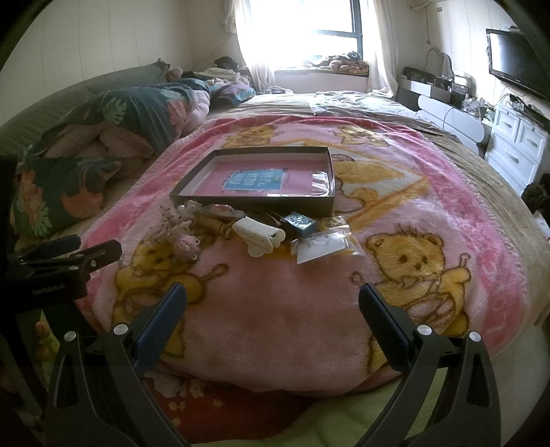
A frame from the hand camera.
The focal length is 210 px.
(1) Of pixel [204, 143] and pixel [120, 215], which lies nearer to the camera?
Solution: pixel [120, 215]
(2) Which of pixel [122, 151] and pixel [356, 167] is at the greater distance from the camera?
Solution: pixel [122, 151]
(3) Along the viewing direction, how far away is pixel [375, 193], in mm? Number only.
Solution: 381
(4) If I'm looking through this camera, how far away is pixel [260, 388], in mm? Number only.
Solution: 206
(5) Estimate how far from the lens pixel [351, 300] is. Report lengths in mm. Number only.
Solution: 224
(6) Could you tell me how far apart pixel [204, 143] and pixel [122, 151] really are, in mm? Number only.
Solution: 311
